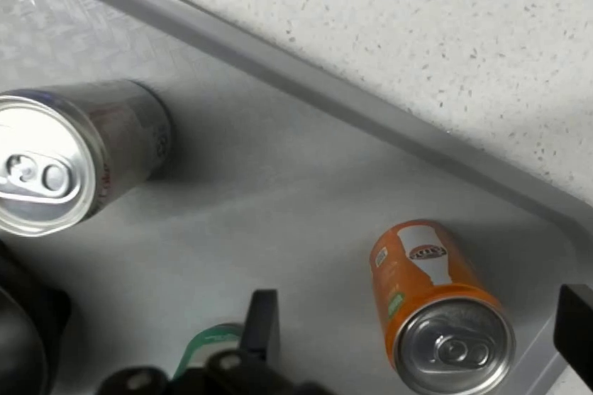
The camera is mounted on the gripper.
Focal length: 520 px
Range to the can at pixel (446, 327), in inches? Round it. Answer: 9in
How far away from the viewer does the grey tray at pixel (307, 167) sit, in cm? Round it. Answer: 30cm
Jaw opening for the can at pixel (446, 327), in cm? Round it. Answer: 5cm
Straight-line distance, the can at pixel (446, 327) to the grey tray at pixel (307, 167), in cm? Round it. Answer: 13cm
